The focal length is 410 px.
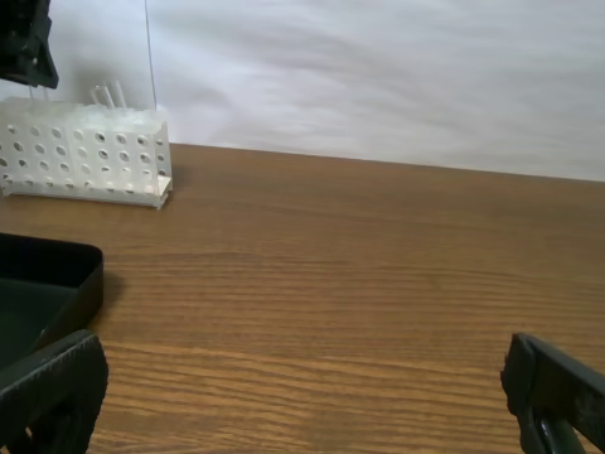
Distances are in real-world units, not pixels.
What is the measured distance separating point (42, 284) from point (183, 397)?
0.555 ft

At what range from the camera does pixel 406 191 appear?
55.8cm

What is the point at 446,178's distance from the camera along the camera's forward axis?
0.605 m

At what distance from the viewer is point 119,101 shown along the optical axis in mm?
593

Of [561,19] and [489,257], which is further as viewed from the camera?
[561,19]

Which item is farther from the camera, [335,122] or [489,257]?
[335,122]

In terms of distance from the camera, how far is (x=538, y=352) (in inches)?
3.38

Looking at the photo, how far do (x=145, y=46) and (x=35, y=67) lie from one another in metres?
0.200

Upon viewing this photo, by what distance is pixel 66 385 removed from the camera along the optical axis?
0.084m

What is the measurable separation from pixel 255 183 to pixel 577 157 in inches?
19.24

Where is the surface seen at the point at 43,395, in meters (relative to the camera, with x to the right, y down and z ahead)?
(-0.049, 0.032, 0.077)

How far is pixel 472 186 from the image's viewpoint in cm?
59.1

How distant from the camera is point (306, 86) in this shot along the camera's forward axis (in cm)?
57.6

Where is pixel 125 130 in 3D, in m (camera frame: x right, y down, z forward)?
(-0.181, -0.099, 0.422)

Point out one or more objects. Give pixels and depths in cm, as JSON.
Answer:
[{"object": "white wall", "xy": [407, 76], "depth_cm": 56.3}]

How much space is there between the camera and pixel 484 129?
60.1cm

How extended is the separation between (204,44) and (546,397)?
1.885ft

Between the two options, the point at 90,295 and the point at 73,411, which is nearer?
the point at 73,411
